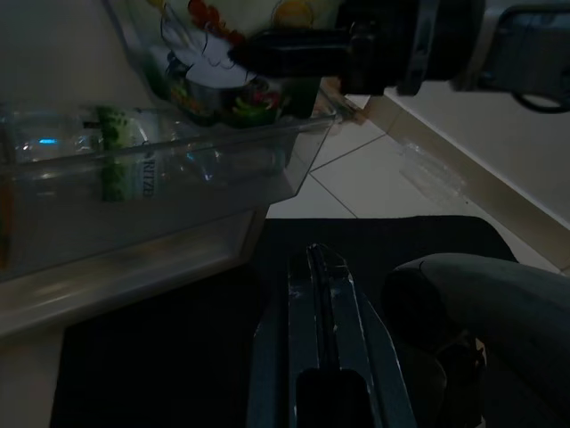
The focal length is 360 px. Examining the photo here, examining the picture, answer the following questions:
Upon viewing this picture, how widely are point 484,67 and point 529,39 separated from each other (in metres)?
0.027

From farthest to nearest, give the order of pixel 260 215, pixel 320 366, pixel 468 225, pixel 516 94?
pixel 468 225
pixel 260 215
pixel 516 94
pixel 320 366

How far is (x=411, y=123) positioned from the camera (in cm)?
107.6

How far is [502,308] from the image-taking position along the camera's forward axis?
323 millimetres

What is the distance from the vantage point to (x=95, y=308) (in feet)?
1.771

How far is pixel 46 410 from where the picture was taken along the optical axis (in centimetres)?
45.3

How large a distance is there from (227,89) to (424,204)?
2.624ft

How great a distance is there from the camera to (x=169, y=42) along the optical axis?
0.832ft

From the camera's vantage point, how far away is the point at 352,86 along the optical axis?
0.890ft

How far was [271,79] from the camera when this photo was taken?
0.277 m

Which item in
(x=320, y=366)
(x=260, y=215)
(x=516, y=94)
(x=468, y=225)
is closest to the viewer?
(x=320, y=366)

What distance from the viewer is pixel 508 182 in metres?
0.969

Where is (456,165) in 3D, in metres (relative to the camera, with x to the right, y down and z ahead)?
(0.488, -0.126, 1.039)

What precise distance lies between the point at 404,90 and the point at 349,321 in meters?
0.225

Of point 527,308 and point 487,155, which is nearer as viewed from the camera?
point 527,308

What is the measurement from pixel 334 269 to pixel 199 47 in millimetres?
226

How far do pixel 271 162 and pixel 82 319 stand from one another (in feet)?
1.290

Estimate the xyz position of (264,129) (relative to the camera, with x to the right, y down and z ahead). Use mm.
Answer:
(-18, -68, 312)

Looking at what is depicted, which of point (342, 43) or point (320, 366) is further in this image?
point (342, 43)

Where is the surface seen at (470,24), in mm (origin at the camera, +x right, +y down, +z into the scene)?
(117, -116, 229)

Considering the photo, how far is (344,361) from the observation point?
0.067 metres

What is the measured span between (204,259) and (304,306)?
0.570m

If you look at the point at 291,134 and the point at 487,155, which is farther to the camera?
the point at 487,155
